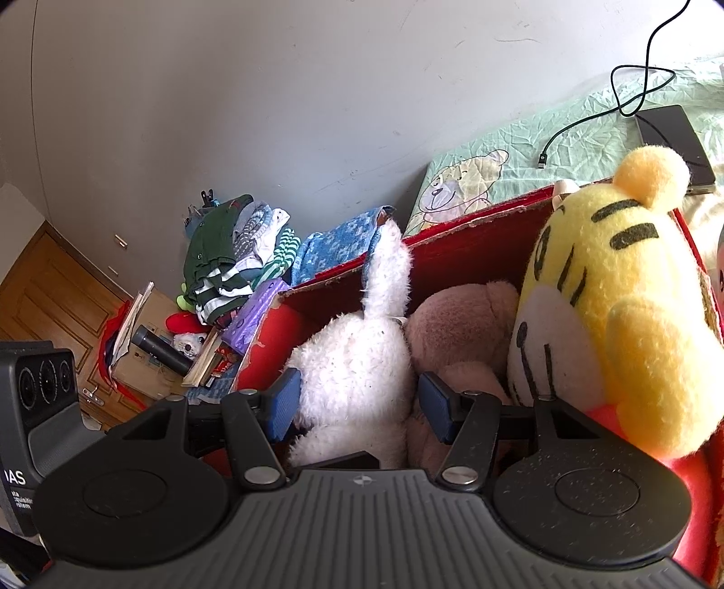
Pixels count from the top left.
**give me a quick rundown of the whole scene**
A red-lined box holds a white long-eared plush, a pink plush and a yellow tiger plush, with the gripper in front of them. Behind it is a light green sheet with a cartoon bear print, plus a black cable and a flat dark device. On the left there's a pile of folded clothes, some clutter and a wooden door.

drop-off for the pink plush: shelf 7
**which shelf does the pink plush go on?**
The pink plush goes on shelf 7.

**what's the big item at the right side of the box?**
yellow tiger plush

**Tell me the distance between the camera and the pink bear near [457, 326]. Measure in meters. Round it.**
0.15 meters

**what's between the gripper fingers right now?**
white fluffy plush, not clearly gripped

